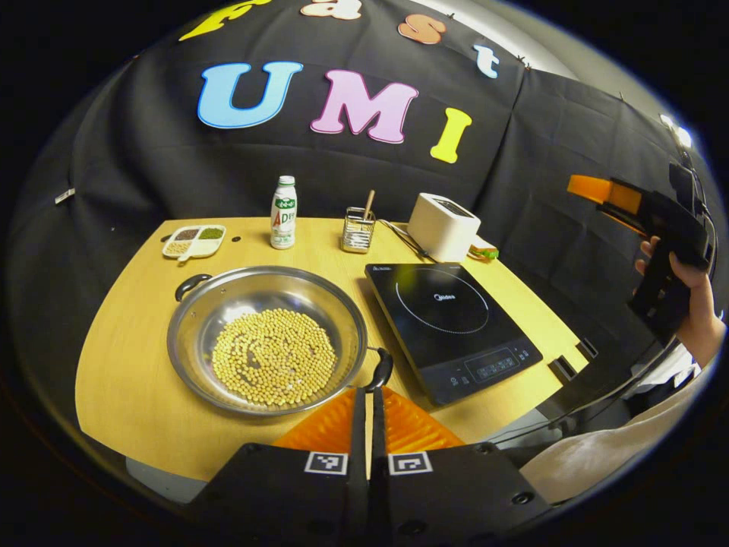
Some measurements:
How far into the scene is the spot at column 240, row 293, counting from the camera, in inches? Format: JSON
Answer: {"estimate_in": 14.7}
How far does the camera sit from the spot at column 416, row 105, in inches? Format: JSON
Answer: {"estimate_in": 27.5}
Not the pixel distance, the real one: how far is the spot at column 256, row 271 from the spot at column 344, row 125, in inches? Format: JSON
Answer: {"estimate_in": 26.7}
Between the spot at column 556, row 238 and the spot at column 399, row 365, how far is it, in inches? Format: JSON
Answer: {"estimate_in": 47.5}
